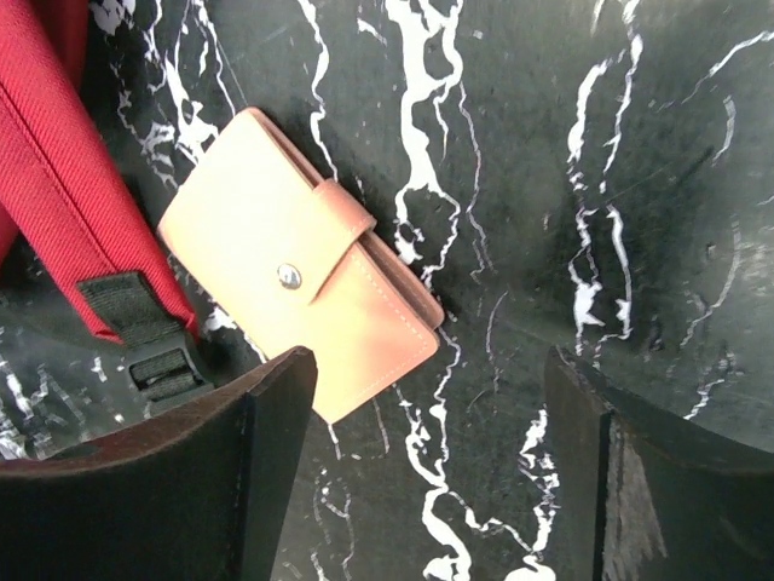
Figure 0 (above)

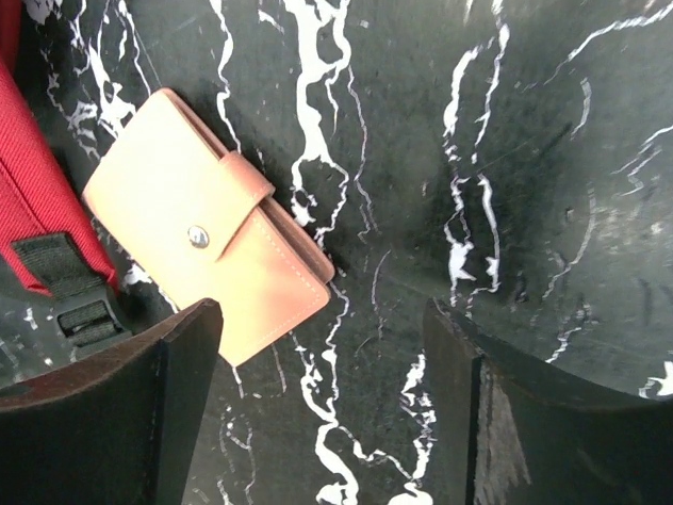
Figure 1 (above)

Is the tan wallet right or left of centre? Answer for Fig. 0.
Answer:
Left
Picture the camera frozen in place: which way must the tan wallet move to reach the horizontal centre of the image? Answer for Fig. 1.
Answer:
Right
